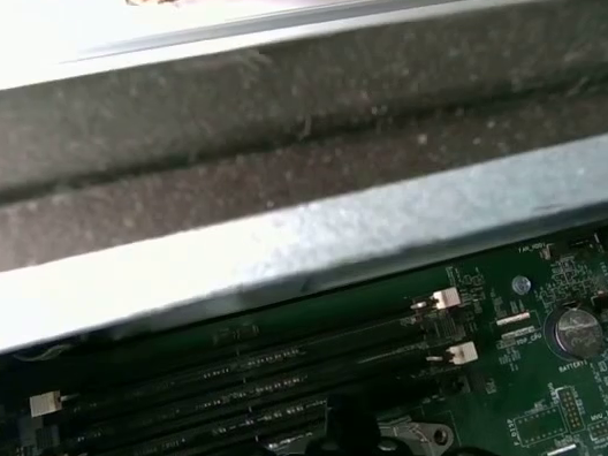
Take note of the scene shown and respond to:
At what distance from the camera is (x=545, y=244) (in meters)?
0.19

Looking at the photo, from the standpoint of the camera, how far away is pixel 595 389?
18.0cm

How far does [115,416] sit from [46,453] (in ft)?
0.07

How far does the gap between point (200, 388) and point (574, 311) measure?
0.495 ft

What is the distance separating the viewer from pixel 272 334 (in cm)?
17.6

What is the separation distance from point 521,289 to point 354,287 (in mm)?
70

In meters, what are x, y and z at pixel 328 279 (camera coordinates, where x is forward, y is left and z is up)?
(0.165, -0.009, -0.019)

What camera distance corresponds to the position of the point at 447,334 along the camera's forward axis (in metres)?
0.18

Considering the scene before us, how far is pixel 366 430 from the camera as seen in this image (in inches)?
4.84

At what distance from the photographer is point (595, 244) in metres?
0.20

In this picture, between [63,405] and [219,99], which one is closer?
[219,99]

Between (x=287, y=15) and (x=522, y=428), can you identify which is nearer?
(x=522, y=428)

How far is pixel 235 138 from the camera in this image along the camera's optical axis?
34mm

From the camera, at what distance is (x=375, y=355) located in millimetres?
175

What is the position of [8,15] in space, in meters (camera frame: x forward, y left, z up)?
(0.227, 0.145, 0.105)

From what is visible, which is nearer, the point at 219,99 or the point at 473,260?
the point at 219,99

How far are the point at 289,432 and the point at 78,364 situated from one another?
0.269 ft

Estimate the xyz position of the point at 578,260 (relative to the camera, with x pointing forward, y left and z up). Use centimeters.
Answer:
(19.3, -12.0, -1.4)

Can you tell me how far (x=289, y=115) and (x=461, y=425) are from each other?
174 mm

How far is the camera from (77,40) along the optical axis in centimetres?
22.5

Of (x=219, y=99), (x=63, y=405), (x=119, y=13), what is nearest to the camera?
(x=219, y=99)

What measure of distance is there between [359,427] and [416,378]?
57mm

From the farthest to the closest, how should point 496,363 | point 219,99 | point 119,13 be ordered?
point 119,13 → point 496,363 → point 219,99
